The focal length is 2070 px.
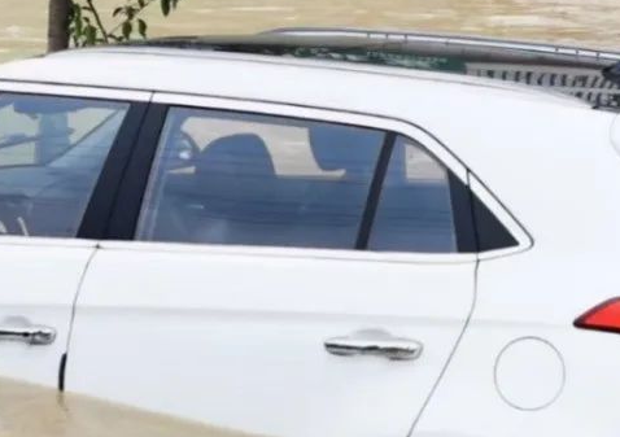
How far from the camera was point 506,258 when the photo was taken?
4932 millimetres

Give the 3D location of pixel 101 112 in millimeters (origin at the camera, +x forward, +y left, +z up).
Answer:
(5632, 568, 291)

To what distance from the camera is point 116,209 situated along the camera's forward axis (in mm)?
5516

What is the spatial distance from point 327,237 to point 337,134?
0.26 meters

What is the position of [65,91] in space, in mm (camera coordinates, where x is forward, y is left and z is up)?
(5706, 676, 352)

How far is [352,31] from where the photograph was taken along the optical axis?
6450 millimetres

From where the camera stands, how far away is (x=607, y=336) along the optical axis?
4701mm

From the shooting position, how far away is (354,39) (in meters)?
6.19

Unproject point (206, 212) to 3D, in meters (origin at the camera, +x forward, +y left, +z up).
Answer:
(5.42, 0.27, 0.02)

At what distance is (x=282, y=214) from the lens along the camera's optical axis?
531 cm

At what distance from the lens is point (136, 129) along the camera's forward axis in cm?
555

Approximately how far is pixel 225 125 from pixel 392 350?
0.85m

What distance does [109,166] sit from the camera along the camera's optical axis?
5.58 m

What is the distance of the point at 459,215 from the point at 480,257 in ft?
0.40

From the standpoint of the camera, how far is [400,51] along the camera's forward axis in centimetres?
590
